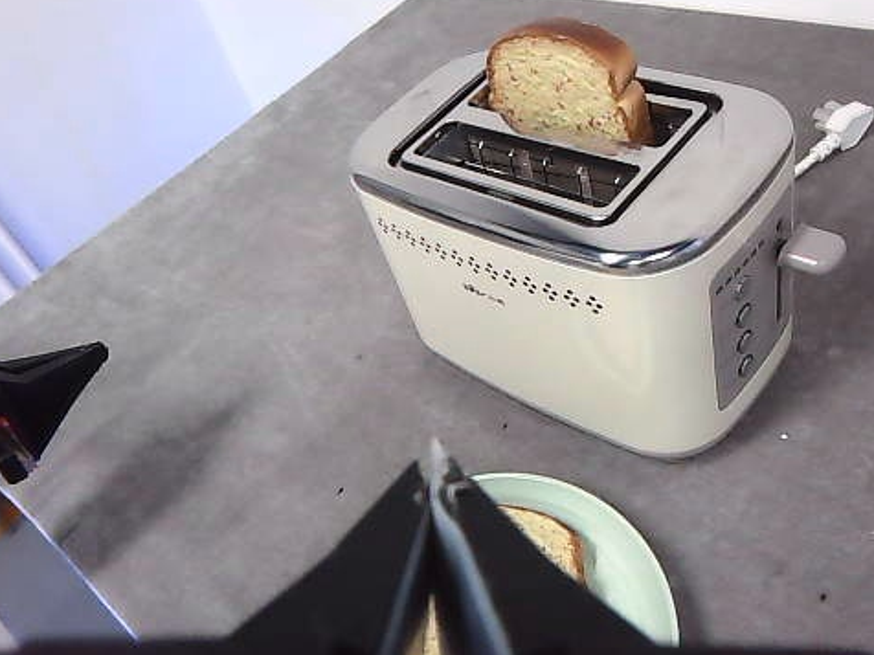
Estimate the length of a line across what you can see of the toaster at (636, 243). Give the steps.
Physical size ≈ 28.5 cm
Edges: (390, 108), (790, 328)
Size in pixels = √((790 - 390)² + (328 - 108)²) = 457 px
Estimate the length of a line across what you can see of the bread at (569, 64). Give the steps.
Physical size ≈ 6.6 cm
Edges: (569, 19), (569, 142)
Size in pixels = 142 - 19 = 123 px
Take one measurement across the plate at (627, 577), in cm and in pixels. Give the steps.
Physical size ≈ 12.2 cm
Edges: (521, 474), (674, 616)
Size in pixels = √((674 - 521)² + (616 - 474)²) = 209 px
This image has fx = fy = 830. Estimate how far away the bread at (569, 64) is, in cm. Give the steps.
Distance from the camera = focal length × physical size / size in pixels = 830 × 6.6 / 123 = 44.5 cm
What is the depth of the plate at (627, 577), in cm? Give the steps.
Distance from the camera = focal length × physical size / size in pixels = 830 × 12.2 / 209 = 48.4 cm
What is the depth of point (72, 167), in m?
1.454
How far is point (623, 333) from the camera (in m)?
0.427
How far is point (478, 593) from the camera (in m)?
0.089
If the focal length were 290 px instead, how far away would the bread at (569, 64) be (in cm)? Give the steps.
Distance from the camera = focal length × physical size / size in pixels = 290 × 6.6 / 123 = 15.6 cm
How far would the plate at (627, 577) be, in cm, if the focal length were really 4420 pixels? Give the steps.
Distance from the camera = focal length × physical size / size in pixels = 4420 × 12.2 / 209 = 258.0 cm
